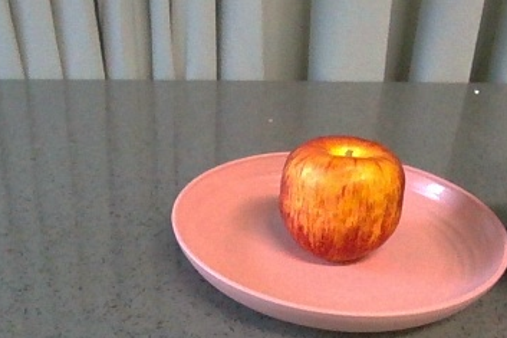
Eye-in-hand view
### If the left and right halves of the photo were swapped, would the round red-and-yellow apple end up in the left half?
Yes.

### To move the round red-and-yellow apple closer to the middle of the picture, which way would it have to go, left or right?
Left.

